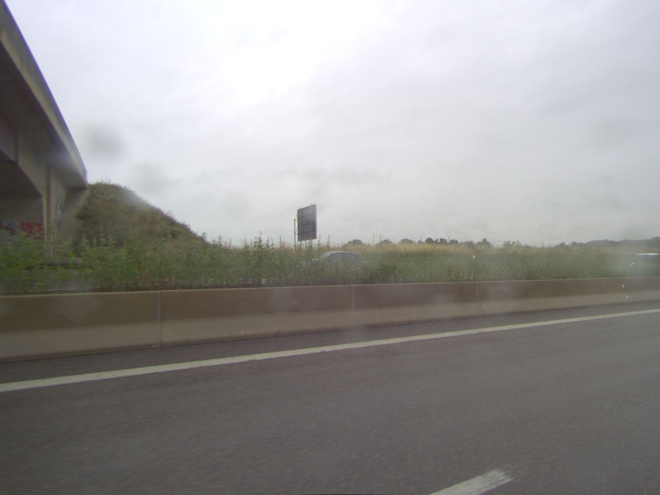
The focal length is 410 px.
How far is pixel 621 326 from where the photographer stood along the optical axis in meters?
7.99

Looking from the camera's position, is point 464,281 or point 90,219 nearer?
point 464,281

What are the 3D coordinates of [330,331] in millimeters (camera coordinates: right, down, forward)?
(8, 1524, 7650)

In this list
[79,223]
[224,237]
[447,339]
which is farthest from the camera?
[79,223]

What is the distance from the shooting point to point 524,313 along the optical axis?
382 inches

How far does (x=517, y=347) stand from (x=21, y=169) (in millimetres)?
23687

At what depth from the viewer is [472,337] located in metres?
7.00

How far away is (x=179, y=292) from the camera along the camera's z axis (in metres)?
6.61

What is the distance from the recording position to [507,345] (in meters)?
6.36

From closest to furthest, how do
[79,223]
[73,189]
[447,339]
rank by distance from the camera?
[447,339], [79,223], [73,189]

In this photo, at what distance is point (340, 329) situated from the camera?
24.6 ft

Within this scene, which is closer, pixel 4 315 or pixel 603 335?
pixel 4 315

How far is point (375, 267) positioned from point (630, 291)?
31.7 ft

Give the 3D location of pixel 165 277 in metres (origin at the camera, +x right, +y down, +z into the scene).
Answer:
(-2.82, 0.50, 7.13)

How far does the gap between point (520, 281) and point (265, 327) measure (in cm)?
707

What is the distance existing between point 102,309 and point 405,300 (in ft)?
18.3

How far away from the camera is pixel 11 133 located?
19.5m

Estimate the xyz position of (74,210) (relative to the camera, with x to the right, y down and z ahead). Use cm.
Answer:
(-1835, -253, 3006)

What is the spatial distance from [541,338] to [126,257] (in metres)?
7.22

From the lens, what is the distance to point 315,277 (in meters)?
8.65

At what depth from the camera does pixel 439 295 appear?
9.13 metres

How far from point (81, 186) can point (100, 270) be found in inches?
1224

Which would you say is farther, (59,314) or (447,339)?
(447,339)
